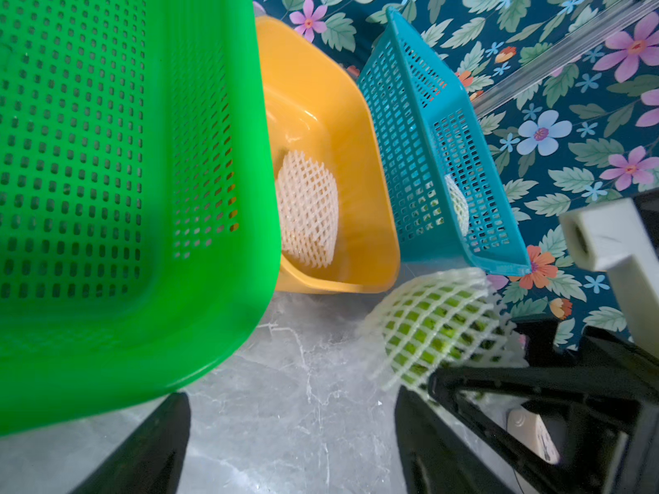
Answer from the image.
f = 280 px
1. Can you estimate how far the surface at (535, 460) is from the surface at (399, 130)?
Close to 329 mm.
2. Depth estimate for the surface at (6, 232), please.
Estimated at 128 mm.
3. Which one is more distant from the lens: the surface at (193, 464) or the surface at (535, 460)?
It's the surface at (193, 464).
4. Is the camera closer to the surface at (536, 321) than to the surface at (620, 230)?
no
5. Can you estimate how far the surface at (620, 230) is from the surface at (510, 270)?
Around 251 mm.
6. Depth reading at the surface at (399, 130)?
It's about 371 mm away.
